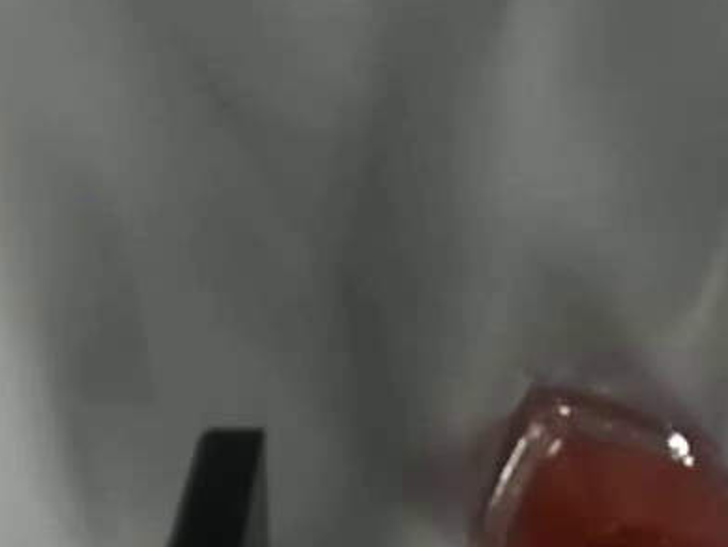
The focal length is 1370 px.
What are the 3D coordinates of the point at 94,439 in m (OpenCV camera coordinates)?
(-0.034, 0.021, 0.176)

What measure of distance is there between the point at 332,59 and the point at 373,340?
36 mm

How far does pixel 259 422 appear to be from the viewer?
176 millimetres

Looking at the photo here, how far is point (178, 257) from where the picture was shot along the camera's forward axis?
0.17 meters

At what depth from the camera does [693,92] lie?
167mm

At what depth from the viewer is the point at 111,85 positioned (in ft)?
0.54

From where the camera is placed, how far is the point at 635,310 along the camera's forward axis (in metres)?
0.17

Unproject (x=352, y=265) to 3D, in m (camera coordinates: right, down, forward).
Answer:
(-0.001, -0.001, 0.171)

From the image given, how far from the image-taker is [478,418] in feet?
0.58

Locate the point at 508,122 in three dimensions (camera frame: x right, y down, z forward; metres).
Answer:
(0.018, -0.018, 0.167)

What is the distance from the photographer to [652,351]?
0.575ft

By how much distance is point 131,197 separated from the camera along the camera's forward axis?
0.551ft

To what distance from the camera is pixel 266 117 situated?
16.6cm

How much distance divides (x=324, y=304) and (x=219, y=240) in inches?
0.60

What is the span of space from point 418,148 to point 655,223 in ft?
0.10
